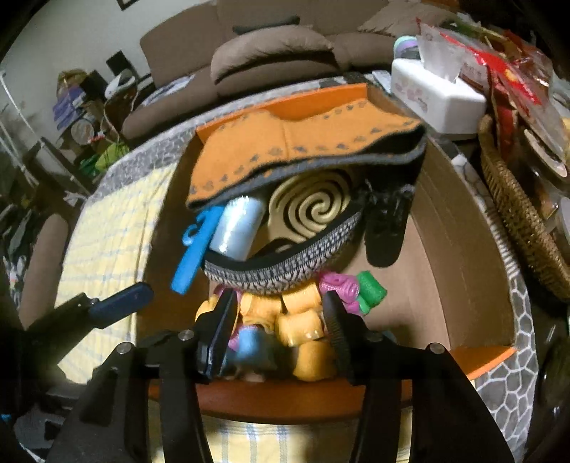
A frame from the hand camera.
viewer distance to the surface at (99, 208)	43.7 cm.
distance from the surface at (445, 189) to the surface at (325, 61)	86.0 cm.
depth to the surface at (361, 127)	17.0 cm.
closer to viewer the surface at (445, 189) vs the surface at (325, 61)	The surface at (445, 189).
the surface at (243, 259) to the surface at (364, 144) straight line	14.0 cm.
the surface at (243, 259) depth estimate	18.8 cm.
